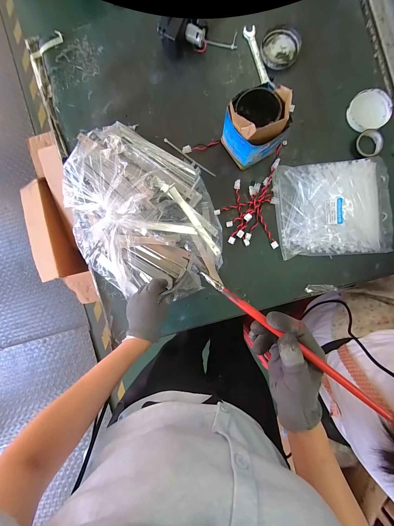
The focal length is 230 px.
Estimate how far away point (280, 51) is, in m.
0.51
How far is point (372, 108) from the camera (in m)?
0.50
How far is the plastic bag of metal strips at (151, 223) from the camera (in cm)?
49.1
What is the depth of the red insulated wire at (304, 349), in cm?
27.1
